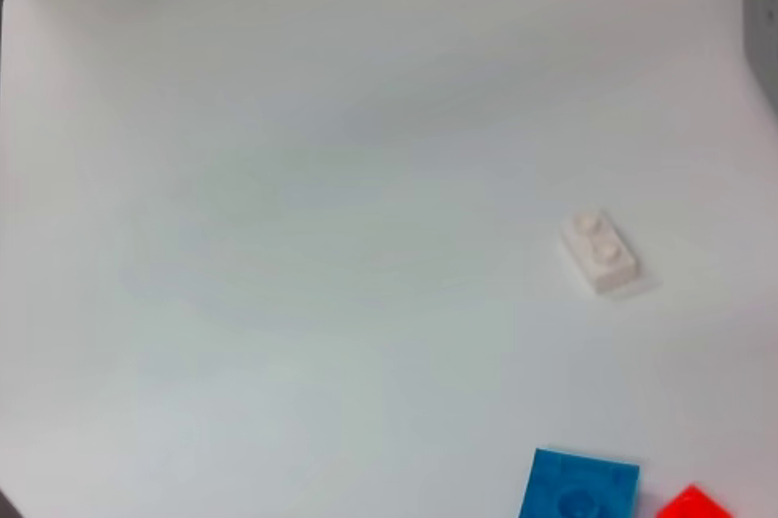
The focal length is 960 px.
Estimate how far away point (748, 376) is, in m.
0.313
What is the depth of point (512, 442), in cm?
32.8
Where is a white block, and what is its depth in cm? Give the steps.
Location: (601, 254)
Endpoints: (577, 265), (619, 236)
Apparent span = sqrt((619 - 577)^2 + (265 - 236)^2) = 51 px
Physical span: about 1.8 cm
Distance from the camera = focal length * physical span / apparent span = 960 * 1.8 / 51 = 33.9 cm
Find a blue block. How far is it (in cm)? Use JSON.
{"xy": [579, 498], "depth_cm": 30.0}
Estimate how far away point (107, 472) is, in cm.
38.1
